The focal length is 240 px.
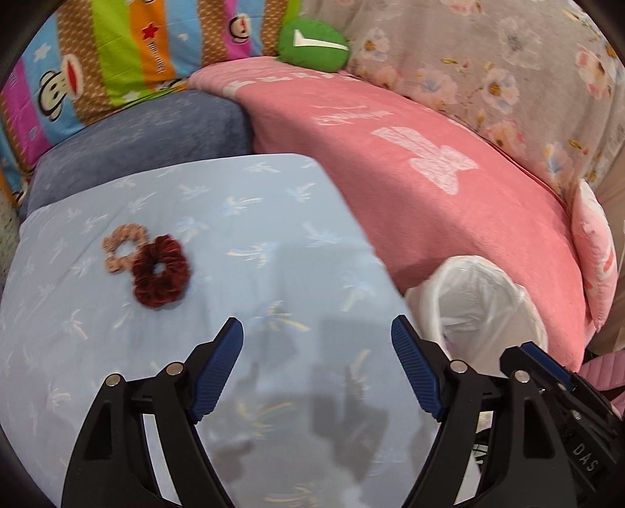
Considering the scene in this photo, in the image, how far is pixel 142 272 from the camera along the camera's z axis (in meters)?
0.197

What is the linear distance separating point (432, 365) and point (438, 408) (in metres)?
0.018

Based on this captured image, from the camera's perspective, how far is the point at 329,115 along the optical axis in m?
0.463

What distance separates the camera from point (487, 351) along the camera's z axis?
34.5 centimetres

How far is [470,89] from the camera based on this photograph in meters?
0.609

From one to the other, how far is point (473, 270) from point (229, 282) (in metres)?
0.347

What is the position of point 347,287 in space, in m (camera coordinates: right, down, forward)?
(0.033, 0.035, 0.266)

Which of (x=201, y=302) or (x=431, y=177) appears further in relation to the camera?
(x=431, y=177)

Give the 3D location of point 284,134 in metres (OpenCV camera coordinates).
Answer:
(-0.078, -0.287, 0.516)

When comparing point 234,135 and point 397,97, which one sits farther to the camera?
point 397,97

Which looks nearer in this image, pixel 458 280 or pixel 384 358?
pixel 384 358

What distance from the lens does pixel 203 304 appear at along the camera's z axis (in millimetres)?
220

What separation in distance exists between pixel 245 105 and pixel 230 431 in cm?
72.3

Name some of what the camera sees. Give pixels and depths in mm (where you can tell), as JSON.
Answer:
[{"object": "dark red scrunchie", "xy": [160, 274], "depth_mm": 198}, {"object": "beige scrunchie", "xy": [121, 246], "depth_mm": 236}, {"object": "floral cloth", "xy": [488, 70]}, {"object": "bin", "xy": [481, 297], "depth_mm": 351}, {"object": "dark blue cushion", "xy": [149, 133], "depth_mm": 448}, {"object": "pink pillow", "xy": [594, 250]}]

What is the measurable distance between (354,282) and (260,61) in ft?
3.451

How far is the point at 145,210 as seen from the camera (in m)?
0.276

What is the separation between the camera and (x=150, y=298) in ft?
0.630

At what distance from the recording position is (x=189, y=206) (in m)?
0.296
